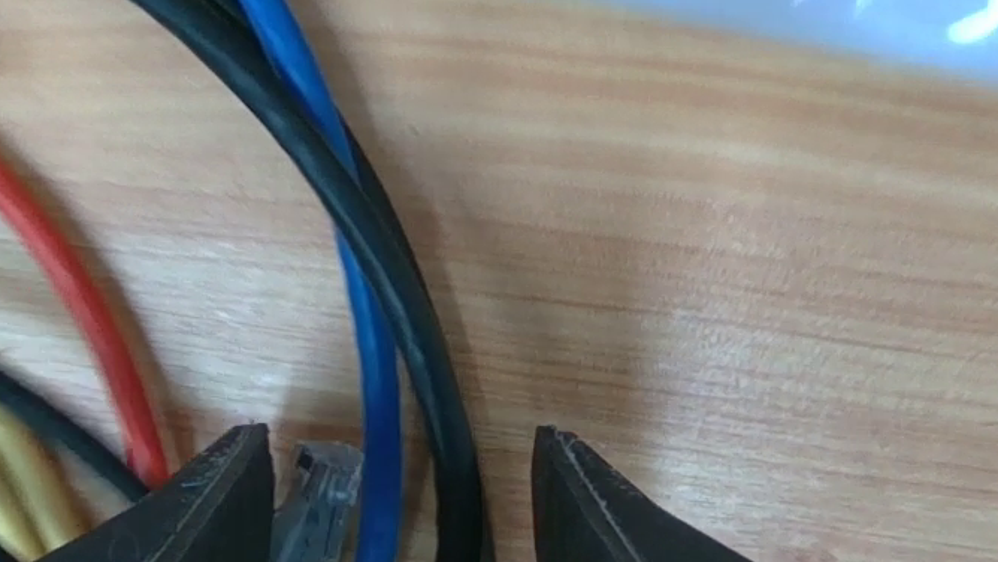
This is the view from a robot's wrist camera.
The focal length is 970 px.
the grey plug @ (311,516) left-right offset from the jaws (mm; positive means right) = -14
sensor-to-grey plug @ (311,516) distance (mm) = 155
